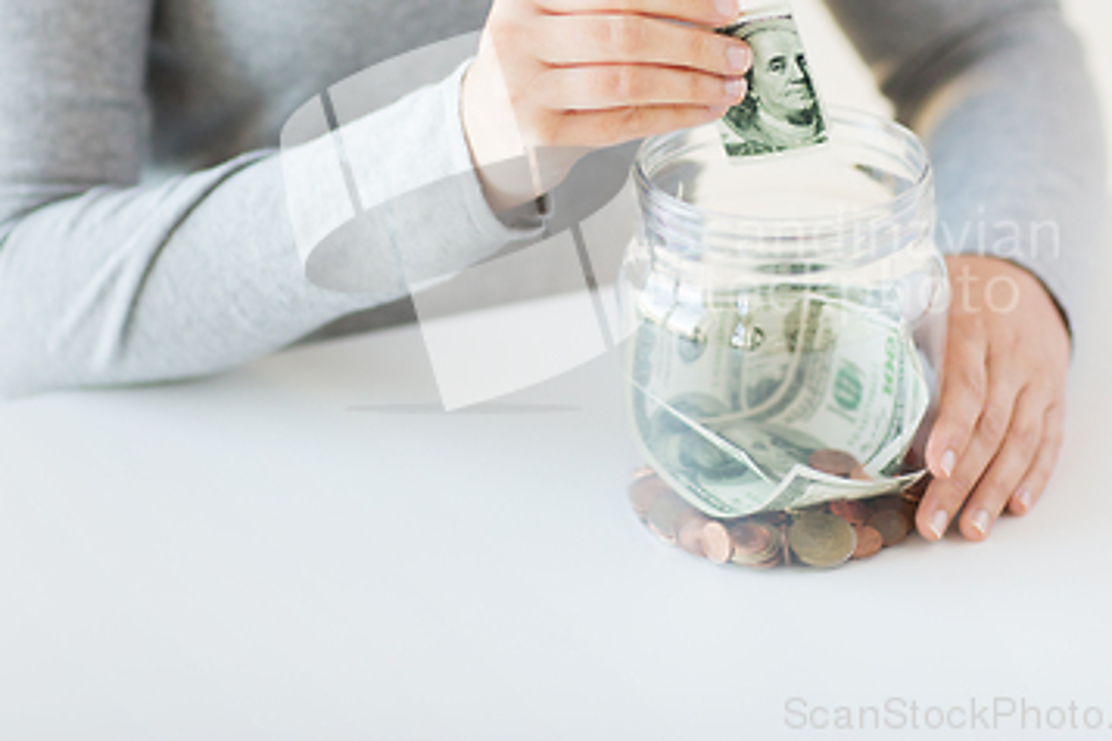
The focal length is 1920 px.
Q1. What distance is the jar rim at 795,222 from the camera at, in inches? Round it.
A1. 28 in

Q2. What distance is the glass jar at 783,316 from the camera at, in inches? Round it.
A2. 29 in

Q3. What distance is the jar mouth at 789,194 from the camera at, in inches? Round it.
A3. 34 in

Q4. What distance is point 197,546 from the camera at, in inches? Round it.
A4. 30 in

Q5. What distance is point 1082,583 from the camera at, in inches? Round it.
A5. 29 in

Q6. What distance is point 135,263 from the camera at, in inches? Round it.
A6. 34 in

